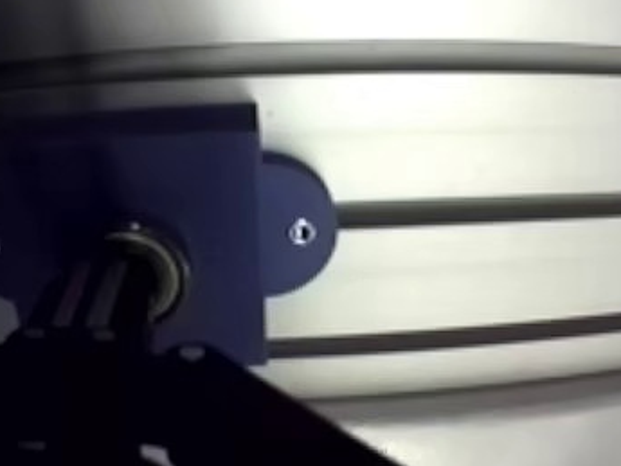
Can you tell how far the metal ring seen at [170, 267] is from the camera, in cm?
The camera sees the metal ring seen at [170, 267] at a depth of 18.1 cm.
